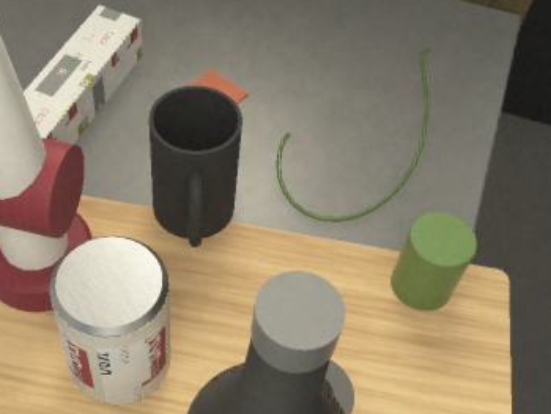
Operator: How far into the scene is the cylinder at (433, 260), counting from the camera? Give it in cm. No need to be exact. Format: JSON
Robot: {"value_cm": 57}
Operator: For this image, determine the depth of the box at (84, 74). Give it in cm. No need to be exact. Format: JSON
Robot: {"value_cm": 68}
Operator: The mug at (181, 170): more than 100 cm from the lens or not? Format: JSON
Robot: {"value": false}
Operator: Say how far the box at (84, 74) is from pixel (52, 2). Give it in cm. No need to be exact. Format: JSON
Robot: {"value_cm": 16}
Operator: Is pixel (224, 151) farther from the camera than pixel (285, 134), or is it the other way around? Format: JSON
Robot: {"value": "pixel (285, 134)"}
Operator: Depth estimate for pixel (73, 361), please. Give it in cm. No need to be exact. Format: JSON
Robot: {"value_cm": 51}
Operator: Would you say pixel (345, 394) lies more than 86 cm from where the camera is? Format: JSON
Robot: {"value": false}
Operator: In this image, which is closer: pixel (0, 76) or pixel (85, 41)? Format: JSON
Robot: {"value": "pixel (0, 76)"}
